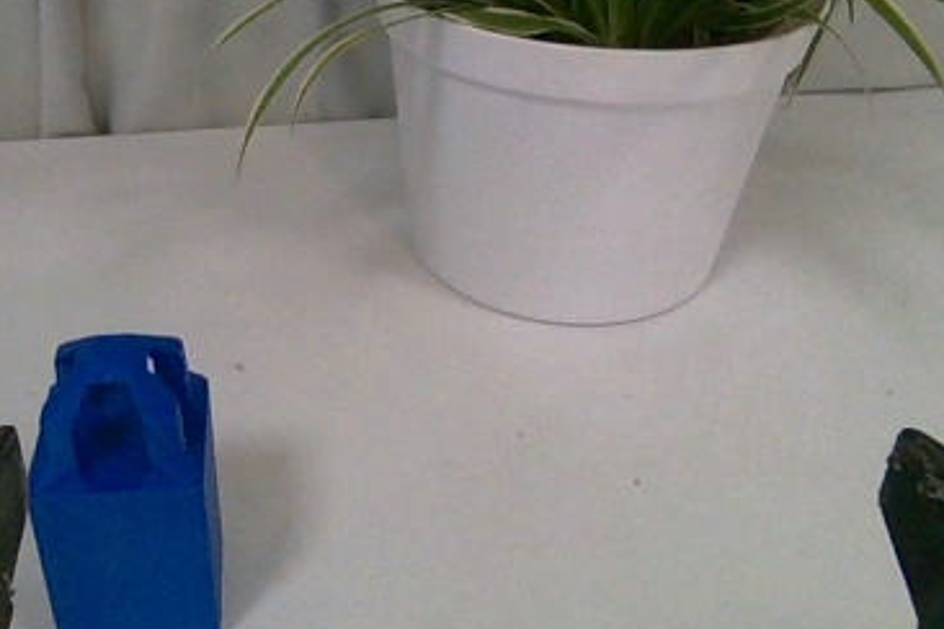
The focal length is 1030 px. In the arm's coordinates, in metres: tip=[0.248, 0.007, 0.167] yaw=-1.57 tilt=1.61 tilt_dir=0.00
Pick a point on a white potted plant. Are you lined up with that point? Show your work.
White potted plant: pixel (591, 166)
Going straight down, the gripper lands: below the image
Error right in the image ≈ 0.081 m
Error up in the image ≈ 0.273 m
Image right, in the arm's axes = (cos(yaw), sin(yaw)) = (cos(-1.57), sin(-1.57)) = (0.001, -1.000)
Image up, in the arm's axes = (-sin(yaw), cos(yaw)) = (1.000, 0.001)
Move = error right × image right + error up × image up = 0.081 × (0.001, -1.000) + 0.273 × (1.000, 0.001) = (0.273, -0.081) m
Target = tip + move = (0.248, 0.007) + (0.273, -0.081) = (0.521, -0.074) m
Distance to move = √(0.273² + (-0.081)²) = 0.285 m
Lined up (within 0.02 m)? 0.285 ≥ 0.02, so no
